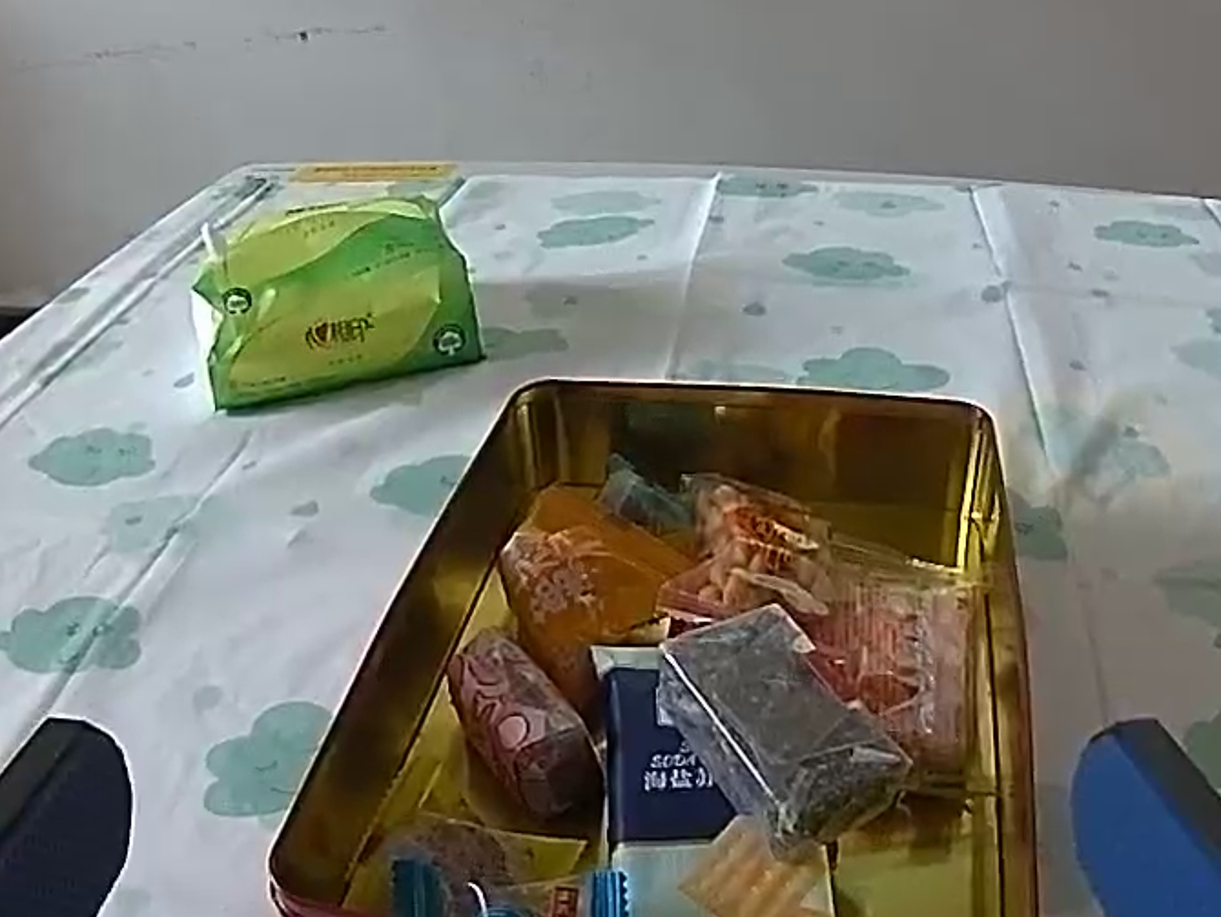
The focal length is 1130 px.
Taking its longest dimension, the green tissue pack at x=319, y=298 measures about 130 millimetres.
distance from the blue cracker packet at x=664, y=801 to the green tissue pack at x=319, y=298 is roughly 321 millimetres
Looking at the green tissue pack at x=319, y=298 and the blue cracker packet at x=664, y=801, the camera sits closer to the blue cracker packet.
